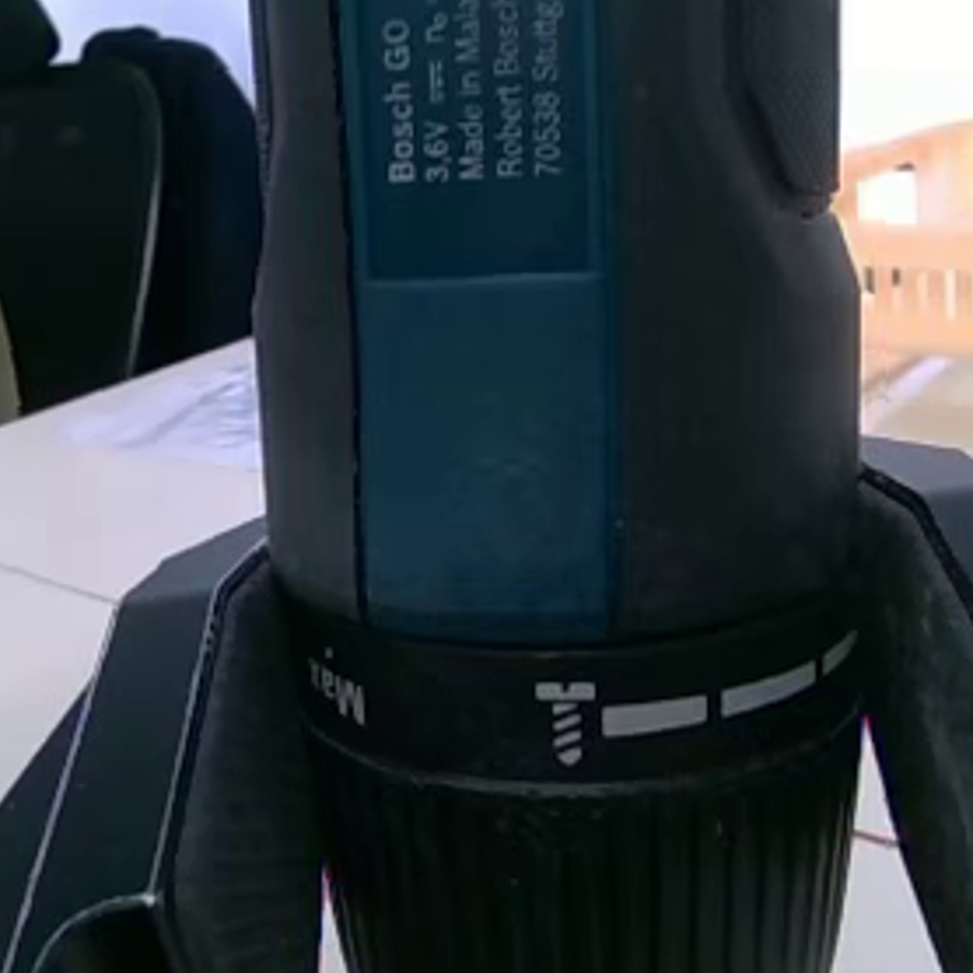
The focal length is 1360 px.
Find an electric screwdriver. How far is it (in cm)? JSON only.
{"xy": [558, 288], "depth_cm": 7.2}
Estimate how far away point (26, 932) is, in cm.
6.1
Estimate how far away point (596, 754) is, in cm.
7.7
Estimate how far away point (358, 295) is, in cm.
7.5
